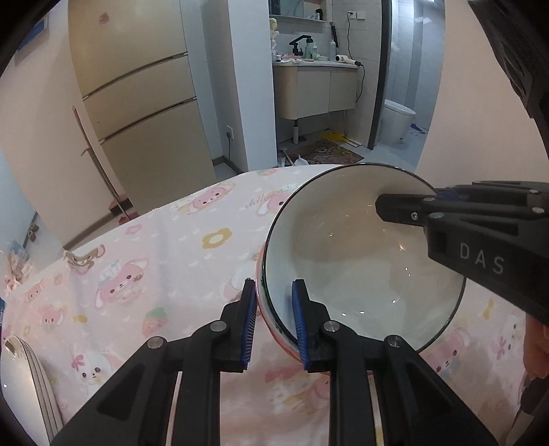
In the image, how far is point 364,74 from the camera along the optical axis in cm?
126.1

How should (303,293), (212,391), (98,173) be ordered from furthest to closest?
(98,173)
(303,293)
(212,391)

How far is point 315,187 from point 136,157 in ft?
3.37

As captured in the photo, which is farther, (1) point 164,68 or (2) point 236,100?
(2) point 236,100

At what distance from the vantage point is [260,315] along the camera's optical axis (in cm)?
16.6

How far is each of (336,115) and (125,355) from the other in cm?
230.1

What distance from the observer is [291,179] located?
0.949 ft

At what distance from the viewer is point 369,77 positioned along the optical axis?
1302 millimetres

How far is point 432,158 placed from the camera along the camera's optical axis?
366mm

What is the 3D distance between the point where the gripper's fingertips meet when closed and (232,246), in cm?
10.0

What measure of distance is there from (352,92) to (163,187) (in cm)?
157.4

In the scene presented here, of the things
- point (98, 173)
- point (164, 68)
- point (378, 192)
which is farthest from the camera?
point (98, 173)

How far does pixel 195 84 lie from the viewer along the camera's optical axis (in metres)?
1.13

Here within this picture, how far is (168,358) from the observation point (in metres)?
0.06

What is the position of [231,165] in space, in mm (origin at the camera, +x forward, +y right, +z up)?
(1609, -343, 525)

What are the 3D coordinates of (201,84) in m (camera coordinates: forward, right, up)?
(1.156, -0.509, 1.029)

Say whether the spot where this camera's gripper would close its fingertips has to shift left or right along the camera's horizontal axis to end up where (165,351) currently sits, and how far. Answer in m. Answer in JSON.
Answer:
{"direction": "left", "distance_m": 0.040}

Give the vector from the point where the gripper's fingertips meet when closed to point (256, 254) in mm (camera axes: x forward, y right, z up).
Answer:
(80, -18, 12)

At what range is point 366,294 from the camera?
0.13m

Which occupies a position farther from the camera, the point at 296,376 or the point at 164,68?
the point at 164,68

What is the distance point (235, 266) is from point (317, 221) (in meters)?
0.10

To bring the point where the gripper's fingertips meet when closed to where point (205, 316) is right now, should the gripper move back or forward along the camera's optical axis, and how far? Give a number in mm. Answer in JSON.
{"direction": "forward", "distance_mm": 36}

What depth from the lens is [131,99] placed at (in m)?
0.62

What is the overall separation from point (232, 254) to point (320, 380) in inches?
5.72

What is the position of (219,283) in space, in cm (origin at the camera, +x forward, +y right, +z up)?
(18.9, -5.2, -4.9)

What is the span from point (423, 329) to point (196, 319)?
173 millimetres

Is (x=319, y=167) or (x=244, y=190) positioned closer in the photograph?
(x=244, y=190)
